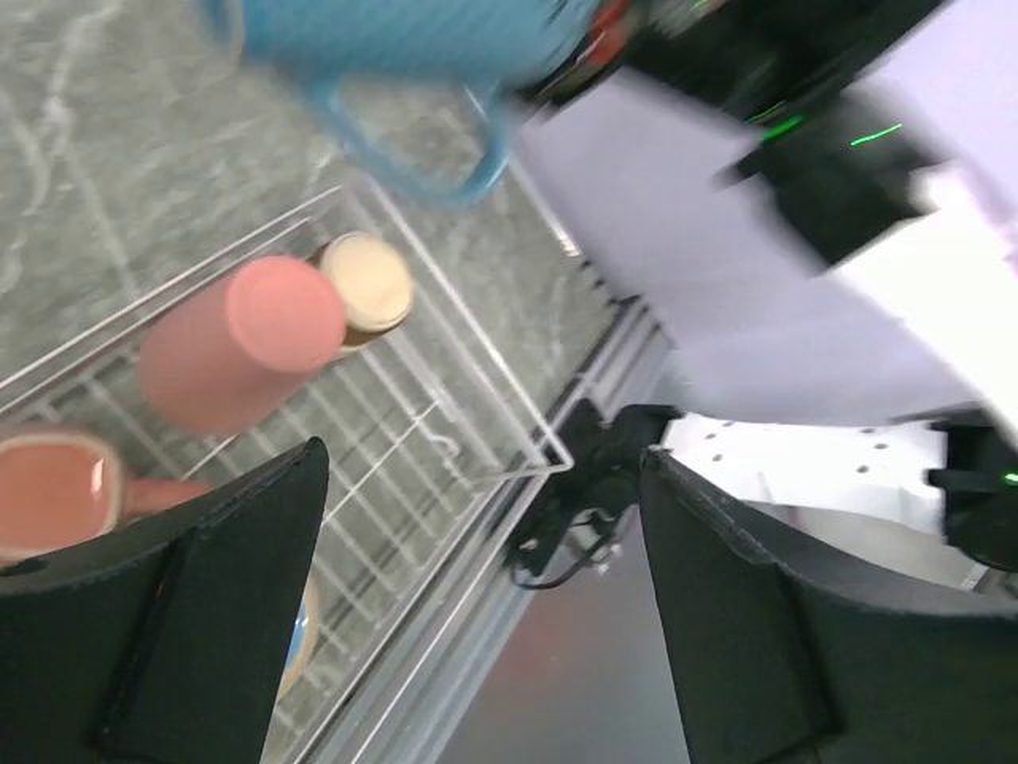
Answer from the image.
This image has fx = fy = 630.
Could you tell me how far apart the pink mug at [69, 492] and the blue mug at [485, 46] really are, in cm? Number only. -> 23.6
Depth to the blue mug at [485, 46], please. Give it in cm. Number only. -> 19.3
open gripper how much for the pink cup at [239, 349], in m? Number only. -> 0.072
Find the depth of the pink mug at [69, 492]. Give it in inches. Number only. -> 10.0
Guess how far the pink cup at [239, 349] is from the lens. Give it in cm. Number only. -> 29.0
